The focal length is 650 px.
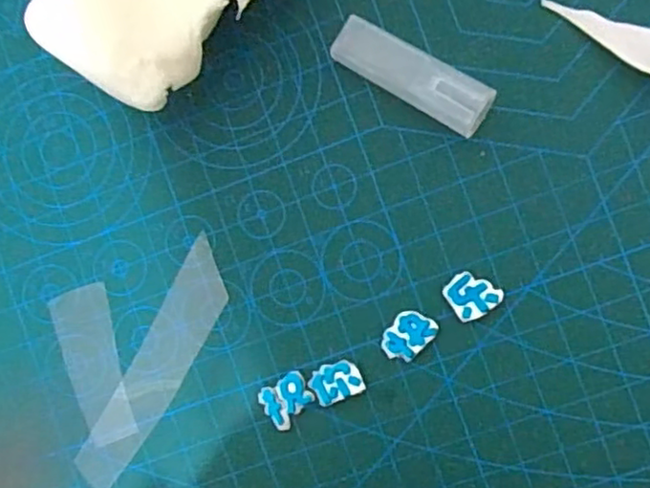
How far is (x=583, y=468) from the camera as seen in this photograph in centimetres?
15.8

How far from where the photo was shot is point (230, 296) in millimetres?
168

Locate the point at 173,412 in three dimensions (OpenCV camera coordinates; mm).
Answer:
(-39, 44, 169)

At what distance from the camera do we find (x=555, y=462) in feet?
0.52

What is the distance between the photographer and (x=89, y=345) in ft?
0.56

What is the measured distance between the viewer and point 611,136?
157 millimetres

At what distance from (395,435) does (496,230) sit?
0.06 metres

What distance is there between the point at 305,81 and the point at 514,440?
104 mm

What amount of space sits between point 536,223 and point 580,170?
0.02 meters

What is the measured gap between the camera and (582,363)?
15.8 centimetres

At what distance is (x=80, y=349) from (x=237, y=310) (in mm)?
43

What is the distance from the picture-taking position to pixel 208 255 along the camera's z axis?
0.17 meters

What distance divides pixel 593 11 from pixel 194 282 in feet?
0.39

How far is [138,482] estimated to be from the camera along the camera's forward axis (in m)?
0.17

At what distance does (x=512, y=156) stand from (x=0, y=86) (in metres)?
0.14

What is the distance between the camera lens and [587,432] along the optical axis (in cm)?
15.8

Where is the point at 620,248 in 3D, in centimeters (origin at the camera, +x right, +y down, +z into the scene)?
(7.1, 0.1, 15.6)

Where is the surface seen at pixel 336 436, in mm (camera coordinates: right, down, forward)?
(3, 49, 165)
